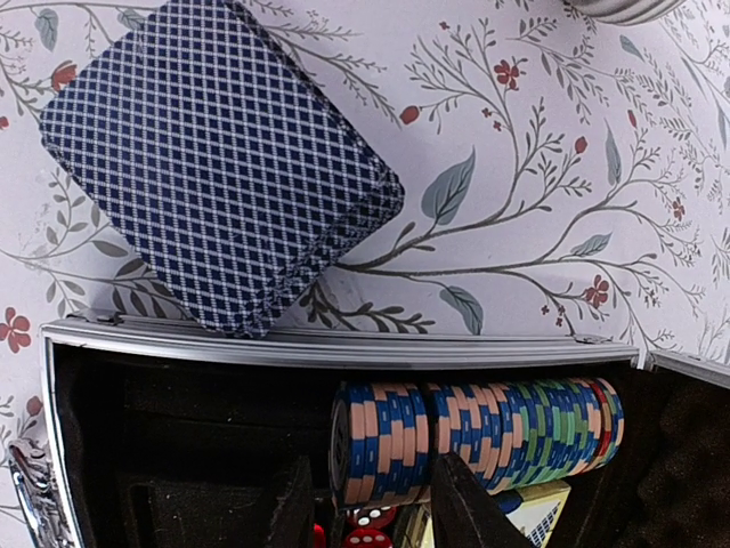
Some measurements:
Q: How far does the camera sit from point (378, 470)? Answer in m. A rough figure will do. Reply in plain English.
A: Close to 0.09m.
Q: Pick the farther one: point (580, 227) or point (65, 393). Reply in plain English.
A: My answer is point (580, 227).
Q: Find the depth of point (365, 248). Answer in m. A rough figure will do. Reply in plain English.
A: Close to 0.13m.
